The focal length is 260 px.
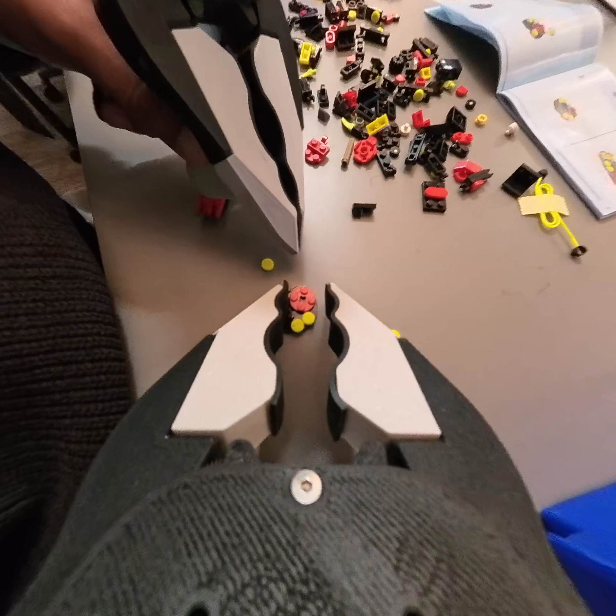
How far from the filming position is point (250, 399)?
71mm

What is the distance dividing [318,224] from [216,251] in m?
0.074

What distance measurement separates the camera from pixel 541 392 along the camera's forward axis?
0.154 m

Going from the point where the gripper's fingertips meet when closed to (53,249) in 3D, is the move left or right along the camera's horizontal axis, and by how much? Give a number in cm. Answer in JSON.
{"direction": "left", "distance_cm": 13.6}

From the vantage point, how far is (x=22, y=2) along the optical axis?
3.95 inches

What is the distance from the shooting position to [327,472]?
0.171 feet

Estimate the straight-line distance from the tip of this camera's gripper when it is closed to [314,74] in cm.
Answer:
20.2

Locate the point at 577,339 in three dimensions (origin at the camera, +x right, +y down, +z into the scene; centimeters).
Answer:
(17.0, 2.0, 16.3)

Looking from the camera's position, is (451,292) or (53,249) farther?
(451,292)

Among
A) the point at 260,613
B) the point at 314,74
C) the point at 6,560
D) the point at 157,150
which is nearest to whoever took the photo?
the point at 260,613

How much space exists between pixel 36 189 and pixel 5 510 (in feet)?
0.531

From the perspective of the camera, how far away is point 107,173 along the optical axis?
0.196 metres

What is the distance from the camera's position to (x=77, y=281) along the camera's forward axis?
0.141m

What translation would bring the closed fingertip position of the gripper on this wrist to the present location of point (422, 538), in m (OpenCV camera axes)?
(0.019, 0.053, -0.109)

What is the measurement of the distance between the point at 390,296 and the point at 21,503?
0.207 metres

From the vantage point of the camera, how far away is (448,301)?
0.170m

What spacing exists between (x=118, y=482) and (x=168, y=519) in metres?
0.017

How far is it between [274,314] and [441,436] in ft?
0.224

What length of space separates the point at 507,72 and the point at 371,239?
194mm

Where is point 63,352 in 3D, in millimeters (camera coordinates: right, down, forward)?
(-118, 21, 124)

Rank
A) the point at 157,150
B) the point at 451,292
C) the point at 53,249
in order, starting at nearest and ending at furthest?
the point at 53,249 → the point at 451,292 → the point at 157,150

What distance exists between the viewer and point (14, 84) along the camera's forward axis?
0.658 metres

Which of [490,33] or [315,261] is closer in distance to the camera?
[315,261]

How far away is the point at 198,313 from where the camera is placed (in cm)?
16.5

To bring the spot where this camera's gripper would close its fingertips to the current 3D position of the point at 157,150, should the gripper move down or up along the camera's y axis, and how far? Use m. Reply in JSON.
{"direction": "up", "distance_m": 0.109}

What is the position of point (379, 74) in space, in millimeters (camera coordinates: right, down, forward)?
(62, -203, 225)
